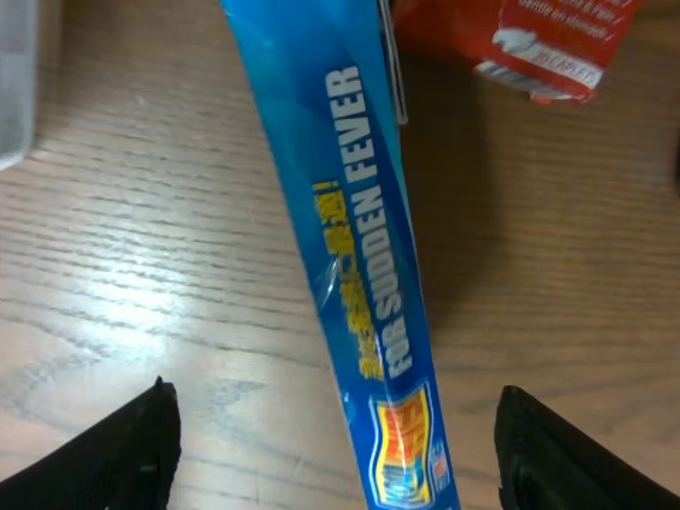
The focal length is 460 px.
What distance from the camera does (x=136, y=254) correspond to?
0.632ft

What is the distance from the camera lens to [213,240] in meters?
0.192

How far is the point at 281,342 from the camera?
0.212 metres

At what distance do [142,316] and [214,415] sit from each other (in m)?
0.062

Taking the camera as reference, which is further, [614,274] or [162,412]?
[614,274]

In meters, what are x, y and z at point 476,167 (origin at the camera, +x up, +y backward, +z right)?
(0.035, -0.185, 0.055)

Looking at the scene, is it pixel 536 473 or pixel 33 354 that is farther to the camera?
pixel 33 354

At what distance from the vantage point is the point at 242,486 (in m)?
0.243

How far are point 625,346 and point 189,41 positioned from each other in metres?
0.234

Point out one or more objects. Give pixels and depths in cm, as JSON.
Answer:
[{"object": "blue fever-patch packet", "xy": [356, 242], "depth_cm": 8.1}, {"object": "red packet", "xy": [527, 41], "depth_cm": 13.8}]

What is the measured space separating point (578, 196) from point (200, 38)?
0.162m

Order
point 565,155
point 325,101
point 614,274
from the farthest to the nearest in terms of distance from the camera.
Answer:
point 614,274 → point 565,155 → point 325,101

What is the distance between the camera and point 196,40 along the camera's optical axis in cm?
16.4

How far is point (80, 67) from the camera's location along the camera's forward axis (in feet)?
0.542

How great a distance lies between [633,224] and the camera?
0.198 m

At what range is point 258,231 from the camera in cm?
19.2

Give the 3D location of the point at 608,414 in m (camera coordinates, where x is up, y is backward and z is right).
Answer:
(-0.083, -0.237, 0.139)
